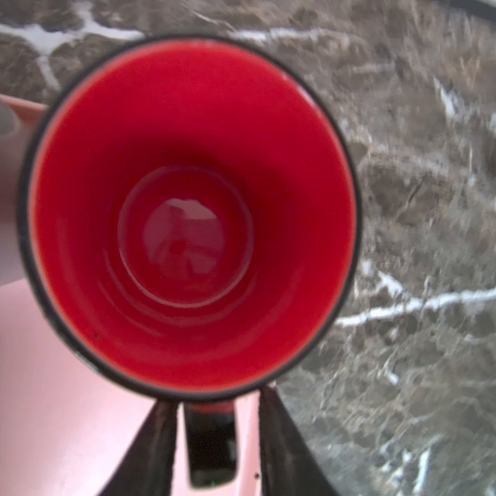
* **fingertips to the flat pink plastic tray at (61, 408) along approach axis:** 3.1 centimeters
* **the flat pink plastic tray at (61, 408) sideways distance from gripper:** left 7.9 centimeters
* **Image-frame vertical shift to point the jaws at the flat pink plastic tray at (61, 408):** down
